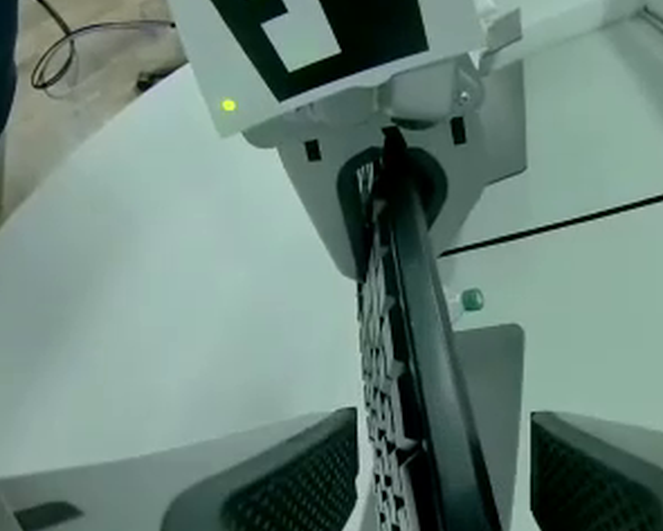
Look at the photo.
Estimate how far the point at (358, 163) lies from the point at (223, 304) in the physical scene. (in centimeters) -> 35 cm
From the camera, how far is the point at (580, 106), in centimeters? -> 110 cm
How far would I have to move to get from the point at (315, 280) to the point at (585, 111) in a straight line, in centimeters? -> 134 cm
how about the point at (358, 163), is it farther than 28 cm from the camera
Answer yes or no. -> No
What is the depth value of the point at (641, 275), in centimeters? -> 58 cm
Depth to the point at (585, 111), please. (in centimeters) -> 106 cm
